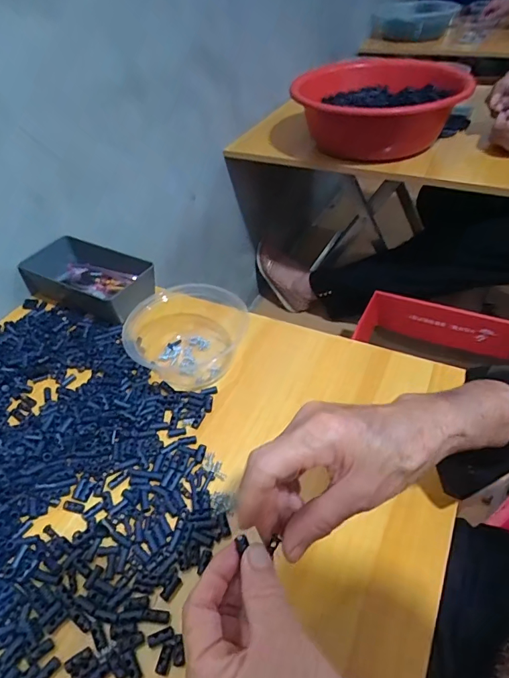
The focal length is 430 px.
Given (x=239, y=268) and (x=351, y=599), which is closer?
(x=351, y=599)

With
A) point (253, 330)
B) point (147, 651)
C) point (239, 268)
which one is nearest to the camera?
point (147, 651)

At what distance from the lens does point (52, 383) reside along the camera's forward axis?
498 millimetres

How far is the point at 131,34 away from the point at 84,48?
0.372 ft

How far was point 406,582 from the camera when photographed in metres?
0.33

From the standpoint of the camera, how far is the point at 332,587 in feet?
1.08

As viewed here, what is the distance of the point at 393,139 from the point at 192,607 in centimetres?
84.0

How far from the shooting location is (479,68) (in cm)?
143.7

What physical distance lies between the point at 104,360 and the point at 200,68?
0.64m

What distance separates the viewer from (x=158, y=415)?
45.3 cm

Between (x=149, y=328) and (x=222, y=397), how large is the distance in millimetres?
149

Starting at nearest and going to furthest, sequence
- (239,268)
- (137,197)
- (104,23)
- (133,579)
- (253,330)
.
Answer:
1. (133,579)
2. (253,330)
3. (104,23)
4. (137,197)
5. (239,268)

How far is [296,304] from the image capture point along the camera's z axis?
1.28 metres

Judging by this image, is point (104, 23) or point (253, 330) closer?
point (253, 330)

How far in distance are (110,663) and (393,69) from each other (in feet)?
3.52

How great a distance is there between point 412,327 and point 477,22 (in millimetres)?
1240

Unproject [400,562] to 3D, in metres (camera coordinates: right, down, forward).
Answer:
(0.116, 0.177, 0.342)

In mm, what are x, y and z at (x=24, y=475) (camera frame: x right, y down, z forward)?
(-216, 129, 405)

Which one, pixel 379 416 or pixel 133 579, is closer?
pixel 379 416

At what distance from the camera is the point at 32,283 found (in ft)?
2.04

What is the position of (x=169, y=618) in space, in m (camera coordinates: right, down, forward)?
(-0.064, 0.209, 0.321)

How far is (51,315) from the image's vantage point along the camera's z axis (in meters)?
0.58

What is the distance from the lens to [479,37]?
1.44m
